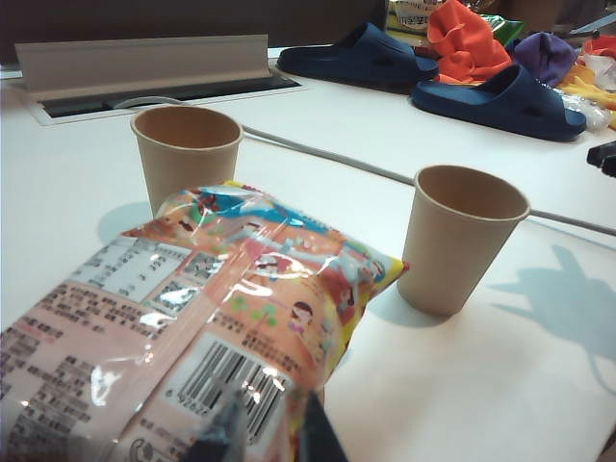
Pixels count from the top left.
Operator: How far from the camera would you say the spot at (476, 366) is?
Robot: ~290 millimetres.
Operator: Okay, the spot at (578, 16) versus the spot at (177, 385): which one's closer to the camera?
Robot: The spot at (177, 385).
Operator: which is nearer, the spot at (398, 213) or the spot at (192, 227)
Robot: The spot at (192, 227).
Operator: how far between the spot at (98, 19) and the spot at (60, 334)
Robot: ~572 millimetres.
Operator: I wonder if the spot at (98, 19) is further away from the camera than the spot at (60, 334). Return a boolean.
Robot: True
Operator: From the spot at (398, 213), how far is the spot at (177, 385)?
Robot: ~333 millimetres.
